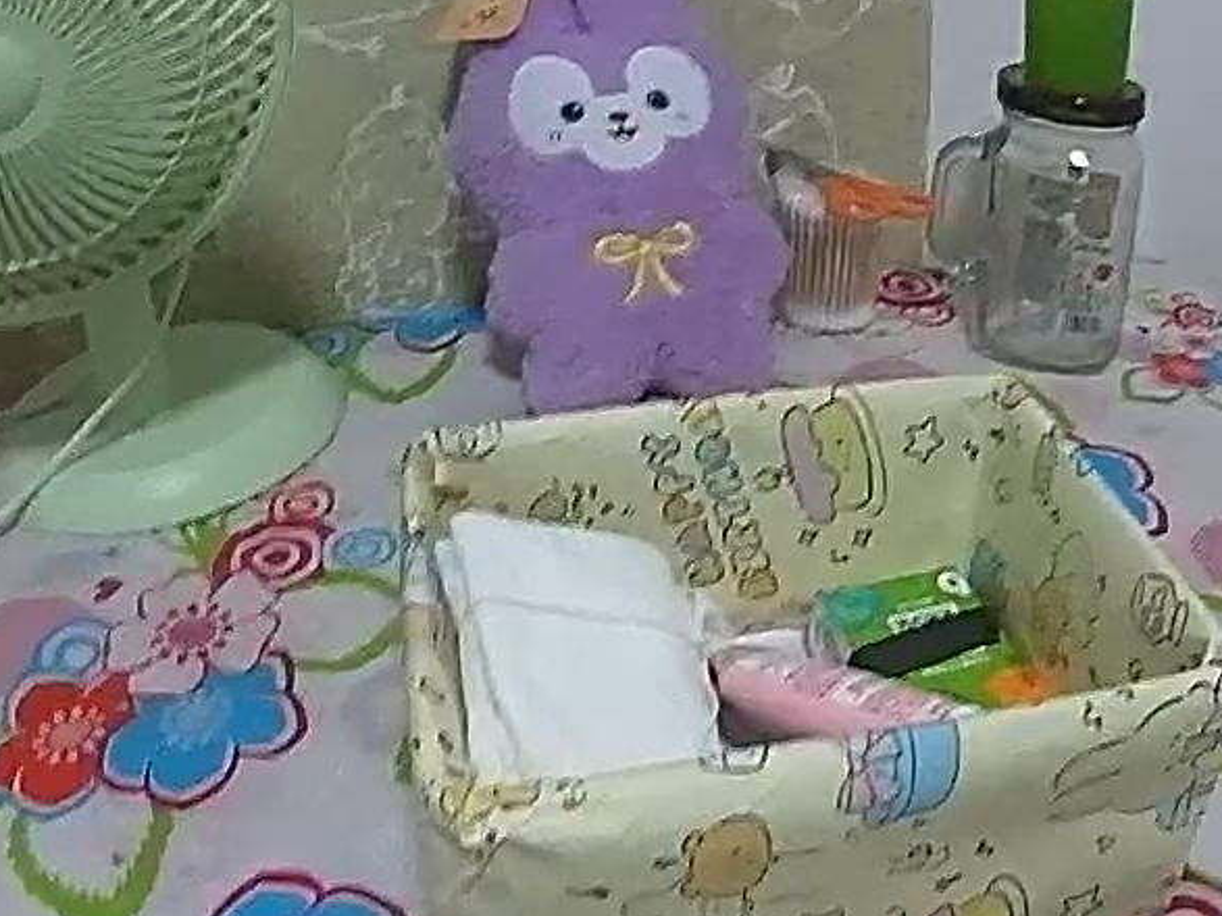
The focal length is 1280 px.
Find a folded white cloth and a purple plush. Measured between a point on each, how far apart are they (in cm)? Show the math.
Folded white cloth: pixel (575, 635), depth ≈ 31.3 cm
Purple plush: pixel (625, 177), depth ≈ 54.7 cm
Offset in the image plane ≈ 19.4 cm
Depth offset = 54.7 - 31.3 = 23.4 cm
Total distance = √(offset in the image plane² + depth offset²) = √(19.4² + 23.4²) = 30.4 cm
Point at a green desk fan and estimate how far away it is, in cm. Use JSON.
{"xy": [5, 107], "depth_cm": 38.2}
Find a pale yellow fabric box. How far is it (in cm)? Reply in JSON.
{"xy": [817, 896], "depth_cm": 28.4}
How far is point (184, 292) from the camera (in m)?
0.676
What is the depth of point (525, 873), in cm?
26.5
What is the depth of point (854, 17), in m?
0.620
